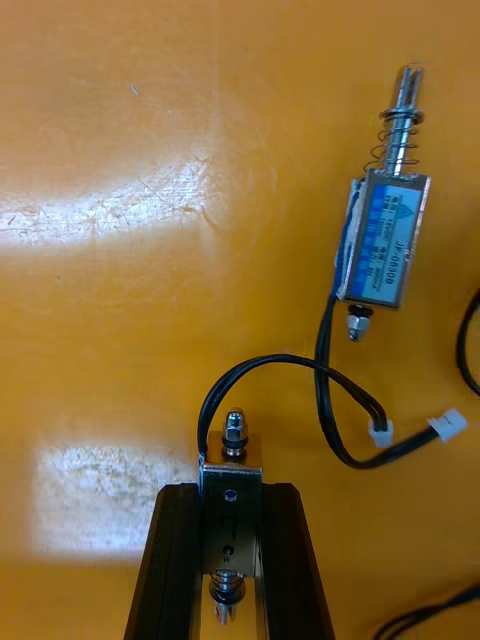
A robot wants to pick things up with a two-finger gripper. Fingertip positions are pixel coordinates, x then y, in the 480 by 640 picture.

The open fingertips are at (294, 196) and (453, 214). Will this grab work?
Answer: Yes

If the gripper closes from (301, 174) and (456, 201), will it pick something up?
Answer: Yes

